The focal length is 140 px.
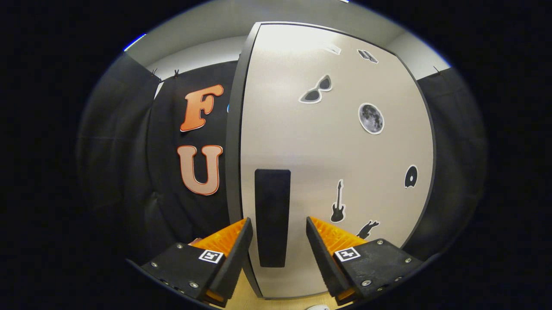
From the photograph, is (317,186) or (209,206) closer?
(317,186)

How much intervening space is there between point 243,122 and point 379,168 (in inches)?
6.52

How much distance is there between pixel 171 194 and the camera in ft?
2.093

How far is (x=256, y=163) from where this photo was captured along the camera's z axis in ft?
0.440

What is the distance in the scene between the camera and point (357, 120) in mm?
135

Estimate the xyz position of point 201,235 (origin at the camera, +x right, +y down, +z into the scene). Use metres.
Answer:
(-0.490, 0.535, 0.660)

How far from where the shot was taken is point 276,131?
135 millimetres

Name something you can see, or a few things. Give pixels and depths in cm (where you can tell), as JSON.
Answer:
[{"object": "moon", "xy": [371, 118]}, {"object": "shoe cabinet door", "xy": [327, 163], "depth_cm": 13.4}, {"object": "light wooden floor strip", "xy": [246, 297]}, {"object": "guitar", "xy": [338, 202], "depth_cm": 13.5}]

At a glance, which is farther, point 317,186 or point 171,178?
point 171,178

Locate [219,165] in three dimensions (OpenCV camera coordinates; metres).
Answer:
(-0.285, 0.029, 0.623)

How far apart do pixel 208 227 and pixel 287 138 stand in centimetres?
80.3

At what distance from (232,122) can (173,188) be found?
793 millimetres

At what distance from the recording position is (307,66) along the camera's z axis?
130mm

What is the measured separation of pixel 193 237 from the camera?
661mm

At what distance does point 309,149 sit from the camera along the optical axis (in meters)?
0.134

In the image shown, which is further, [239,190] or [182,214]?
[182,214]

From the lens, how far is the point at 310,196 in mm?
134

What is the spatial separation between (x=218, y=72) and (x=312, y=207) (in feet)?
3.222
